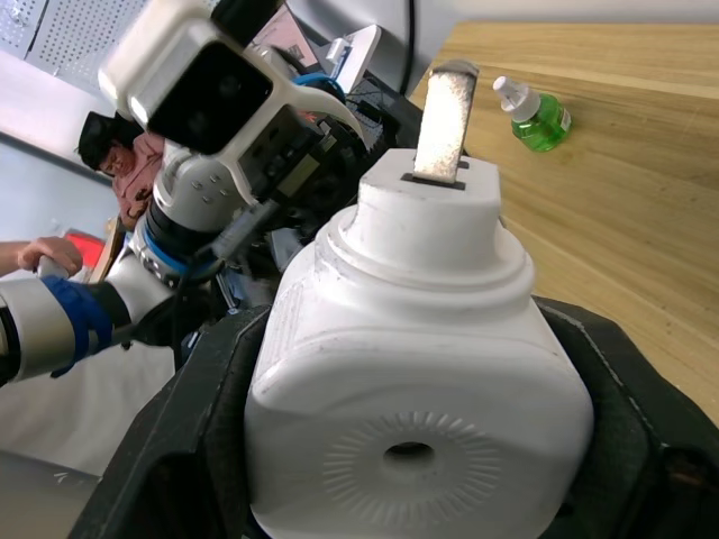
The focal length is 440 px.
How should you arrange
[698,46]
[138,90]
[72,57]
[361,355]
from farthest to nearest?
[72,57], [698,46], [138,90], [361,355]

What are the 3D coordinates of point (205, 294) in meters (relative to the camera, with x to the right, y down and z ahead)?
(-0.111, 0.018, 0.313)

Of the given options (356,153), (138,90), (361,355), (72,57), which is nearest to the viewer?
(361,355)

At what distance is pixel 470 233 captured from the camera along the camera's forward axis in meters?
0.063

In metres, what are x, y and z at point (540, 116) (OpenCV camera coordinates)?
(0.154, -0.132, 0.377)

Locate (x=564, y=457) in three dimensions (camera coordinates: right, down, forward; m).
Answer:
(0.031, 0.029, 0.068)

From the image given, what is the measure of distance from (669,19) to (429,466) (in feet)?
1.444

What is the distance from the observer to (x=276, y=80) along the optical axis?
6.47 inches

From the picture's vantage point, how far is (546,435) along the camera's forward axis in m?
0.066

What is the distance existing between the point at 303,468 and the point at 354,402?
16 millimetres

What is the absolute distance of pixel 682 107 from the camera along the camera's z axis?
32.3cm

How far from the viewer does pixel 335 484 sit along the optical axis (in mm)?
73

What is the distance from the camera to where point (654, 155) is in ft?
1.071

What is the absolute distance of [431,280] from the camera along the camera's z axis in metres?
0.064

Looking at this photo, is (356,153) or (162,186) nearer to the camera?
(356,153)

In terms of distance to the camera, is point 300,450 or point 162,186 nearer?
point 300,450

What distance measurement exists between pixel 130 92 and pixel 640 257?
32.5 cm

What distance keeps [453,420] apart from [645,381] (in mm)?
29

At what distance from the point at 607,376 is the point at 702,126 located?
33.6 cm

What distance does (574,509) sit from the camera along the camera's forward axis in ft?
0.241

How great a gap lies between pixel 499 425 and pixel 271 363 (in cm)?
3.5

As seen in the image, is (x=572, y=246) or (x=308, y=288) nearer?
(x=308, y=288)

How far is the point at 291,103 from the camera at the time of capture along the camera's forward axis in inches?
6.57
